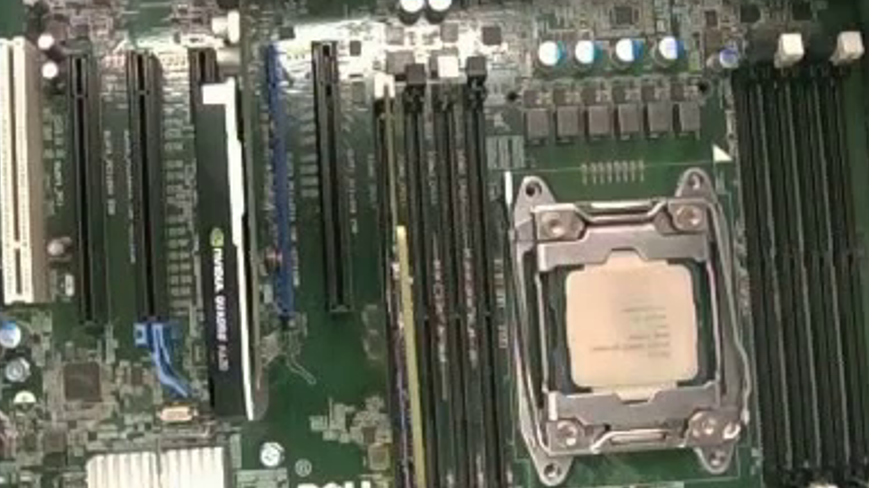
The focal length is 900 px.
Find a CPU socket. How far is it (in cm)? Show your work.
Position in the image: (630, 362)
Opposite edges: (618, 201), (638, 451)
Apparent size = sqrt((638 - 618)**2 + (451 - 201)**2) = 251 px
True size ~ 8.3 cm
Distance from the camera = focal length * true size / apparent size = 900 * 8.3 / 251 = 29.8 cm
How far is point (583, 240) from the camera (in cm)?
29.8
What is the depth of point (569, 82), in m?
0.307
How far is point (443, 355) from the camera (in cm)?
29.9
